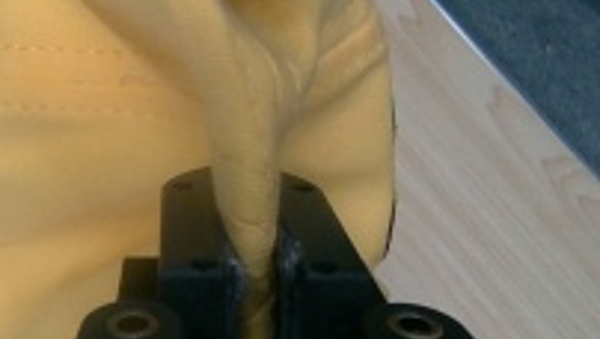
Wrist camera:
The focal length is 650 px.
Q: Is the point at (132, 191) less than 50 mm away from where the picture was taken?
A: nope
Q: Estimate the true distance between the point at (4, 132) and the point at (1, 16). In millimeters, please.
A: ~25 mm
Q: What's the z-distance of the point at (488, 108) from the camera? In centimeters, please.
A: Estimated at 42.0 cm.
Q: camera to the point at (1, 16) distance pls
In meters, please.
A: Approximately 0.129 m.
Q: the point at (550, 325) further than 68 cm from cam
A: nope
